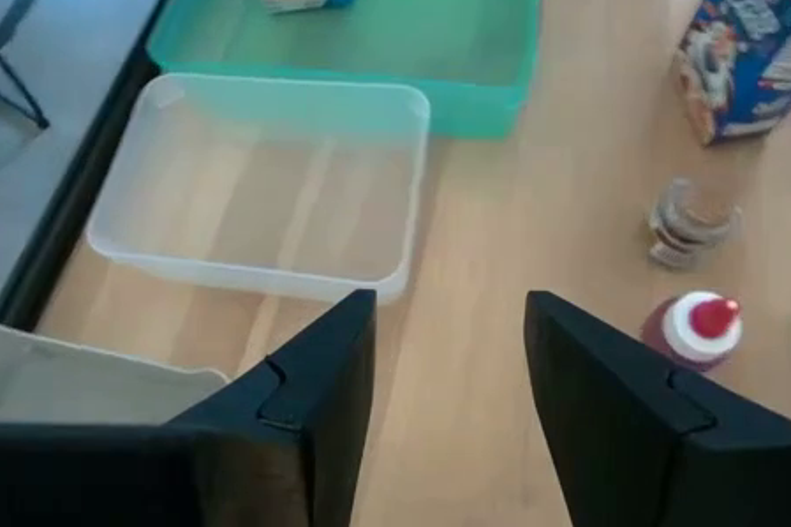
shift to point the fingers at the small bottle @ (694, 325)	114 millimeters right / 69 millimeters down
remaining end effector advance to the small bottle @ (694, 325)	111 millimeters
